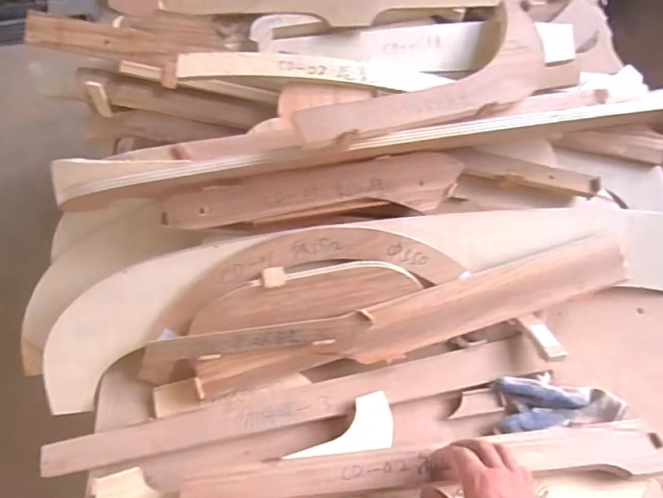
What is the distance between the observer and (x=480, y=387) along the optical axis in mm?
652

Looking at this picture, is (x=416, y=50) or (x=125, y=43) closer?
(x=125, y=43)

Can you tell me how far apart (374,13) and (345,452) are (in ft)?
2.020

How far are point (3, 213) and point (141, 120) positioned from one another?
1.506 metres

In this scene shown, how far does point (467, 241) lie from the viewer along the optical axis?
0.686 m

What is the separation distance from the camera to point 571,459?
566mm

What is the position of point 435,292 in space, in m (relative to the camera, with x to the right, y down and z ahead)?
(0.134, 0.057, 0.657)

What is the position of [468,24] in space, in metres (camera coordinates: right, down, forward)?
(0.209, -0.342, 0.795)

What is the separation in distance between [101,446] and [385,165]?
1.631 feet

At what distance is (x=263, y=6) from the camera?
0.770 m

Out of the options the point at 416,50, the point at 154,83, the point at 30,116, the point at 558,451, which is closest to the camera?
the point at 558,451

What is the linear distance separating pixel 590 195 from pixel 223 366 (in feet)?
1.806

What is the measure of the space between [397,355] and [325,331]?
100 mm

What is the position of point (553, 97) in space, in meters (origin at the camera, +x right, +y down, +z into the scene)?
(0.311, -0.212, 0.729)

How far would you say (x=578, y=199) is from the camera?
2.496 feet

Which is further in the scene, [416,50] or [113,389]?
[416,50]

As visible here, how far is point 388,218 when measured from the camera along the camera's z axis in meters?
0.685

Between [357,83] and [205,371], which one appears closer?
[205,371]

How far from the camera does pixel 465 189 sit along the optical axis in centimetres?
71.9

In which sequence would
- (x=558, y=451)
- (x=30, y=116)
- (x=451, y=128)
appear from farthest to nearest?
(x=30, y=116) → (x=451, y=128) → (x=558, y=451)

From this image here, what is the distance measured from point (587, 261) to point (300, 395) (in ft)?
1.366

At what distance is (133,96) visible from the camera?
716mm

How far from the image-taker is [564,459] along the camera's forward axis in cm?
56.5
